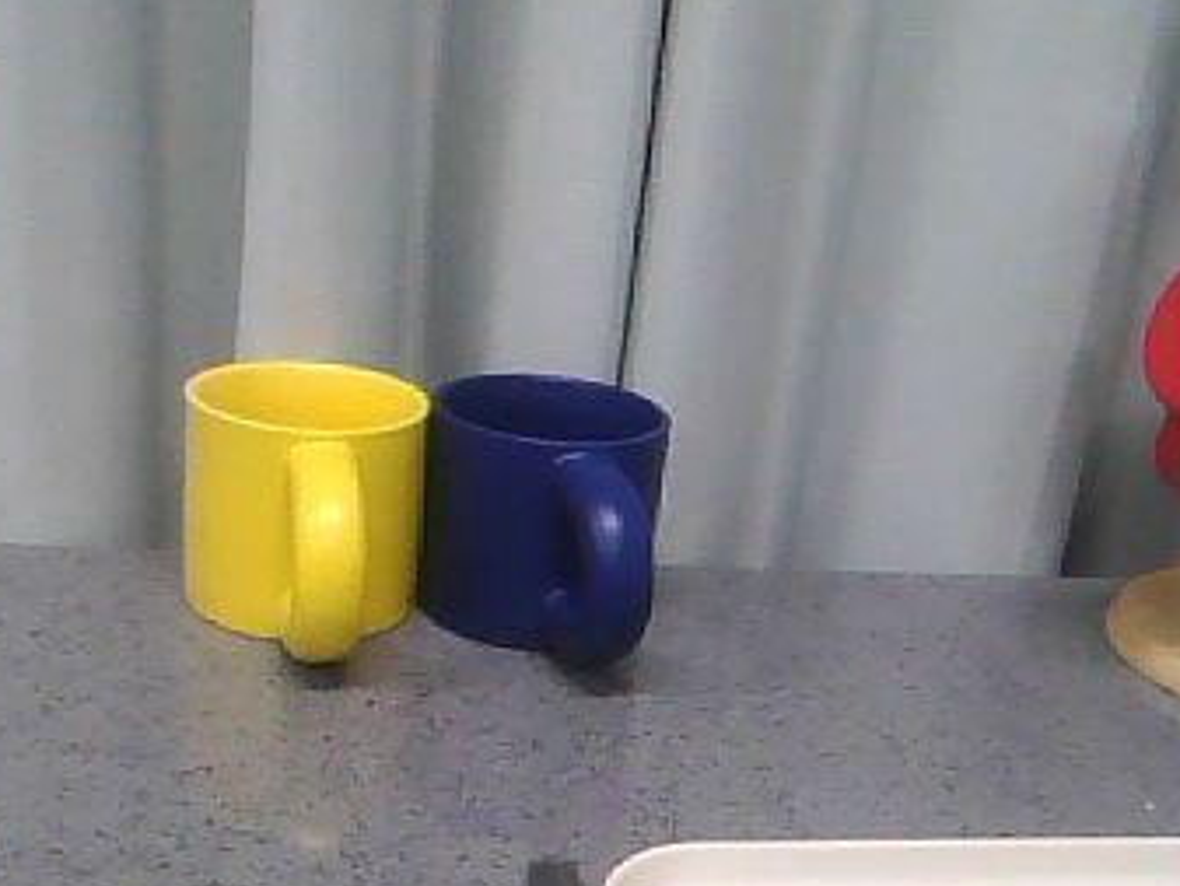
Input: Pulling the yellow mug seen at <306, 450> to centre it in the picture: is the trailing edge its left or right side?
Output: left
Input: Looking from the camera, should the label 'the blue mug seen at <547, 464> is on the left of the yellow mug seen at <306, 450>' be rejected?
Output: yes
